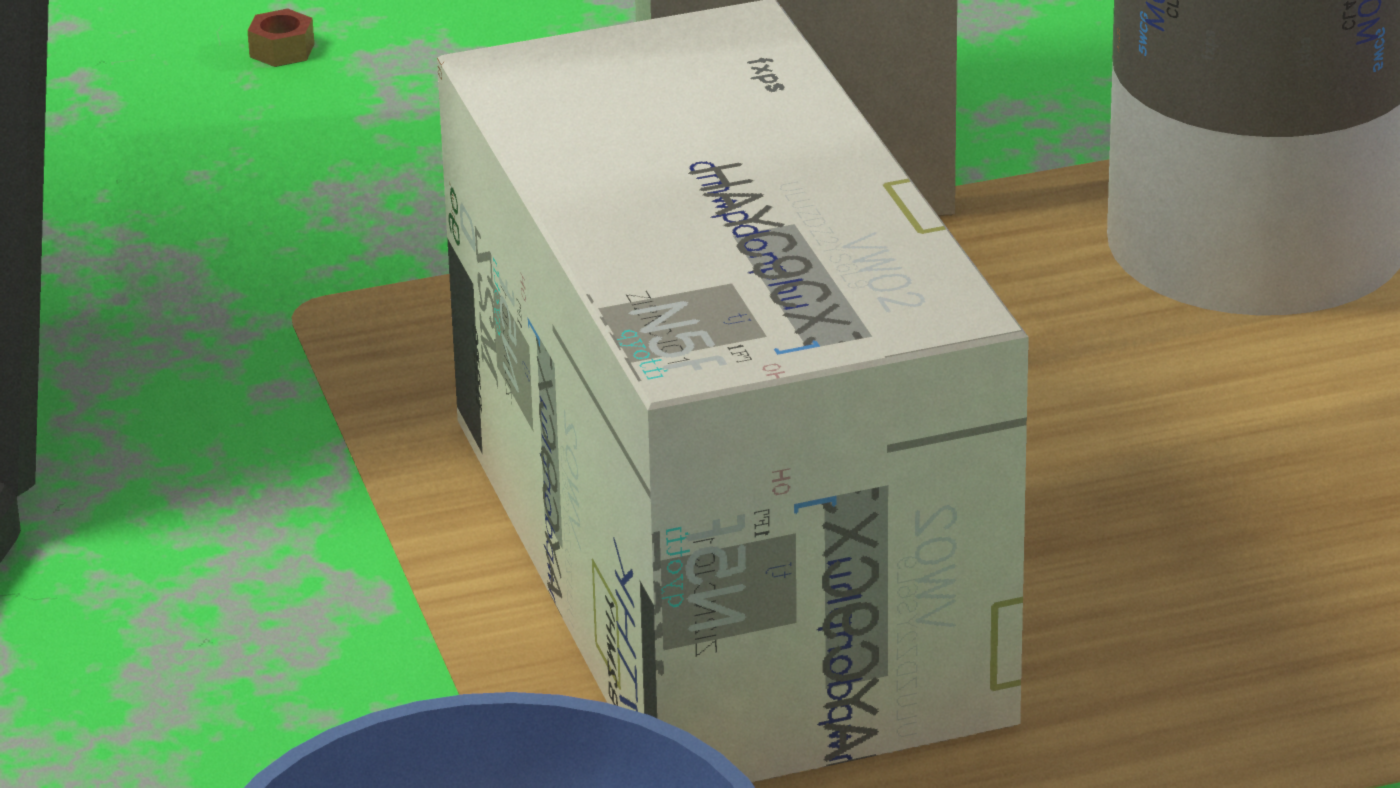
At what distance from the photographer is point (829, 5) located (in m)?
0.910

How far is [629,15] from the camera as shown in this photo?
101.6cm

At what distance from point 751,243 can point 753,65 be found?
0.063 metres

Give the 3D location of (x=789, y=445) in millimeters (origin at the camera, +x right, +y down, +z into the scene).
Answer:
(14, 8, 745)

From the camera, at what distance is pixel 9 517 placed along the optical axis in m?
0.838

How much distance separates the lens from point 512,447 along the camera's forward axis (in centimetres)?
83.3

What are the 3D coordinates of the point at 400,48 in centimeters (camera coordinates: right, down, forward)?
(-6.5, -7.5, 100.5)

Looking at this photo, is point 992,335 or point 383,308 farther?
point 383,308

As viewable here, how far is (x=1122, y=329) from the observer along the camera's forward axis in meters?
0.900

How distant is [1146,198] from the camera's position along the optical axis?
90.3 cm

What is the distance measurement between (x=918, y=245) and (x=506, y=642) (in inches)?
4.24

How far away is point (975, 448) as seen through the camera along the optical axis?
0.757 m

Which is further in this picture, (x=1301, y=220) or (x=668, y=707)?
(x=1301, y=220)

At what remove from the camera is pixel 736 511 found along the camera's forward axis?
74.8 centimetres

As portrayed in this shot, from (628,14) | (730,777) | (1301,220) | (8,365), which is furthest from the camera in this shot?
(628,14)

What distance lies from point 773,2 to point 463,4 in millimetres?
187

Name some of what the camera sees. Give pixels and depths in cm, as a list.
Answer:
- nut [280, 37]: 99.6 cm

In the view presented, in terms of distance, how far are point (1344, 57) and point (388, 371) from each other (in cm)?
19.3
